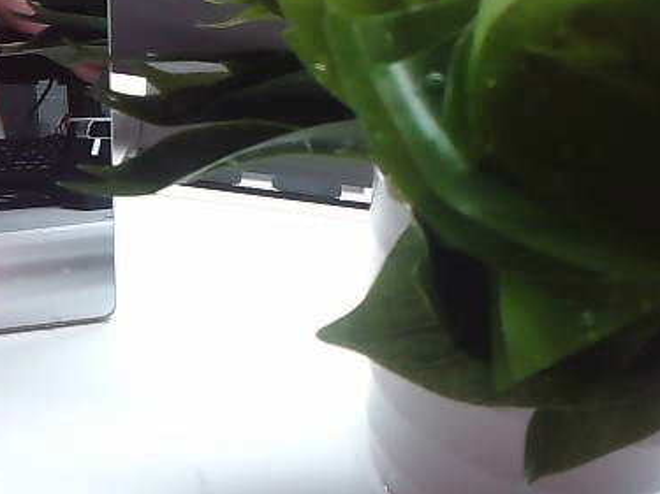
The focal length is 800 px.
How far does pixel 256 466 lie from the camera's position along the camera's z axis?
1.057ft

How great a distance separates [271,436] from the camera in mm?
337

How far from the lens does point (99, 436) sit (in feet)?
1.06

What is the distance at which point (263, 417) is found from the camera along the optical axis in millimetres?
346

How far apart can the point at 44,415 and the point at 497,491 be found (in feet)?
0.60

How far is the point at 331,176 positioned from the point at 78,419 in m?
0.28

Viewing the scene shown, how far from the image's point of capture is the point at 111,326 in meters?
0.39

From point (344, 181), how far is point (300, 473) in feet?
0.90

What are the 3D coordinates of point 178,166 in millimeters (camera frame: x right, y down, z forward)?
(-38, -21, 203)

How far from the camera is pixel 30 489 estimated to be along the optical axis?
0.30 metres

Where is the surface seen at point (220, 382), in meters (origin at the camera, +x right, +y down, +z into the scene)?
(-0.049, 0.061, 0.363)

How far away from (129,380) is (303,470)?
90 millimetres

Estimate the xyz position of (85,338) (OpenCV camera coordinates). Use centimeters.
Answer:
(-11.4, 4.3, 37.6)

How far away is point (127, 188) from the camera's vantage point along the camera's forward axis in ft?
0.67

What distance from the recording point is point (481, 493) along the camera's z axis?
27.6cm

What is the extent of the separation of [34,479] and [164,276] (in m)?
0.15

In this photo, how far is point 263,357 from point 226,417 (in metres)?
0.05

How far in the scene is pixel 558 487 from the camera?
0.26 m
